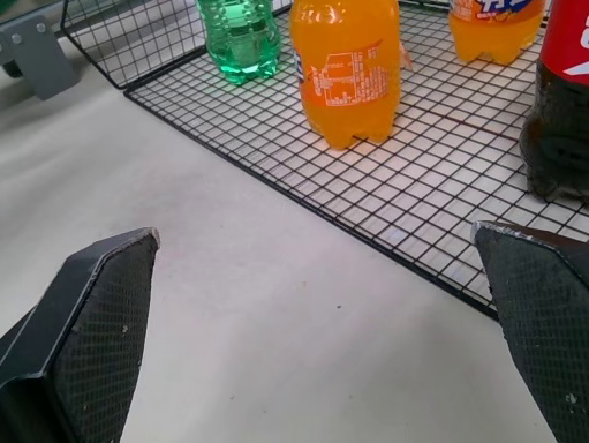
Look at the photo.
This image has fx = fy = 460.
In this image, the depth of the surface at [311, 323] is roughly 20.2 cm.
Of the surface at [361, 181] and the surface at [218, 23], the one farther from the camera is the surface at [218, 23].
From the camera's viewpoint, the farther of the surface at [429, 44] and the surface at [474, 130] is the surface at [429, 44].
From the camera, the surface at [239, 136] is more distant than the surface at [490, 130] by 4.5 cm.
The distance of the surface at [239, 136] from the surface at [490, 130] is about 16.4 cm.
